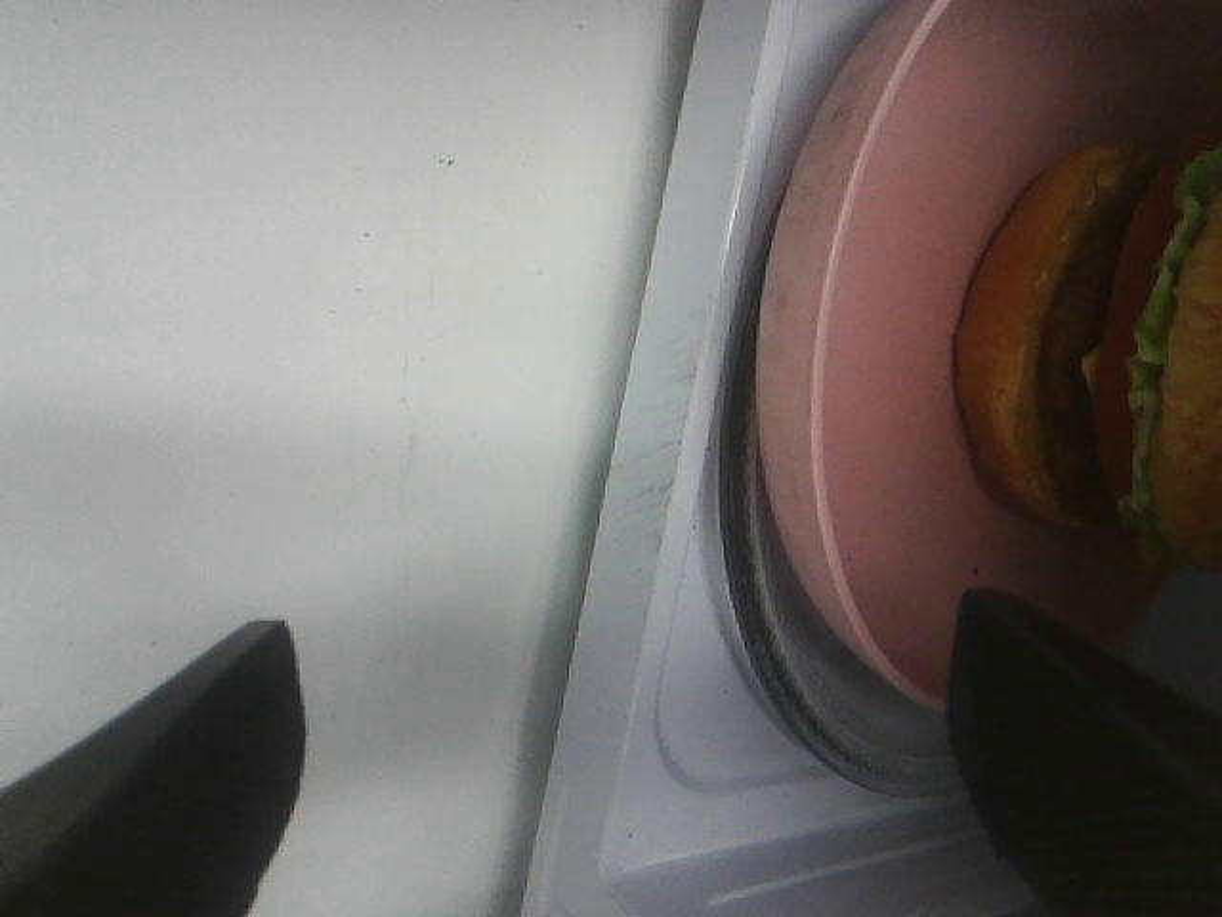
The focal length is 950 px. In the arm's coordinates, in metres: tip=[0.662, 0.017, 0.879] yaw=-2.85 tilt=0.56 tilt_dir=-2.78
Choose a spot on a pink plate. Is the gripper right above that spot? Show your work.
Pink plate: at (961, 96)
Where the gripper would land: (309, 408)
Offset right in the picture: about 0.160 m
Offset up in the picture: about 0.070 m
Picture right, in the arm's axes = (cos(yaw), sin(yaw)) = (cos(-2.85), sin(-2.85)) = (-0.958, -0.287)
Picture up, in the arm's axes = (-sin(yaw), cos(yaw)) = (0.287, -0.958)
Move = offset right * picture right + offset up * picture up = 0.160 * (-0.958, -0.287) + 0.070 * (0.287, -0.958) = (-0.133, -0.113) m
New position = tip + move = (0.662, 0.017) + (-0.133, -0.113) = (0.529, -0.096) m
Distance to move = sqrt((-0.133)^2 + (-0.113)^2) = 0.175 m
Lined up (within 0.02 m)? 0.175 >= 0.02, so no
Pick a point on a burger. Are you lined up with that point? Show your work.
Burger: at (1089, 335)
Where the gripper would land: (309, 408)
Offset right in the picture: about 0.162 m
Offset up in the picture: about 0.016 m
Picture right, in the arm's axes = (cos(yaw), sin(yaw)) = (cos(-2.85), sin(-2.85)) = (-0.958, -0.287)
Picture up, in the arm's axes = (-sin(yaw), cos(yaw)) = (0.287, -0.958)
Move = offset right * picture right + offset up * picture up = 0.162 * (-0.958, -0.287) + 0.016 * (0.287, -0.958) = (-0.151, -0.062) m
New position = tip + move = (0.662, 0.017) + (-0.151, -0.062) = (0.511, -0.045) m
Distance to move = sqrt((-0.151)^2 + (-0.062)^2) = 0.163 m
Lined up (within 0.02 m)? 0.163 >= 0.02, so no
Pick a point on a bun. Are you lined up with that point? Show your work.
Bun: at (1041, 285)
Where the gripper would land: (309, 408)
Offset right in the picture: about 0.163 m
Offset up in the picture: about 0.025 m
Picture right, in the arm's axes = (cos(yaw), sin(yaw)) = (cos(-2.85), sin(-2.85)) = (-0.958, -0.287)
Picture up, in the arm's axes = (-sin(yaw), cos(yaw)) = (0.287, -0.958)
Move = offset right * picture right + offset up * picture up = 0.163 * (-0.958, -0.287) + 0.025 * (0.287, -0.958) = (-0.149, -0.071) m
New position = tip + move = (0.662, 0.017) + (-0.149, -0.071) = (0.513, -0.054) m
Distance to move = sqrt((-0.149)^2 + (-0.071)^2) = 0.165 m
Lined up (within 0.02 m)? 0.165 >= 0.02, so no
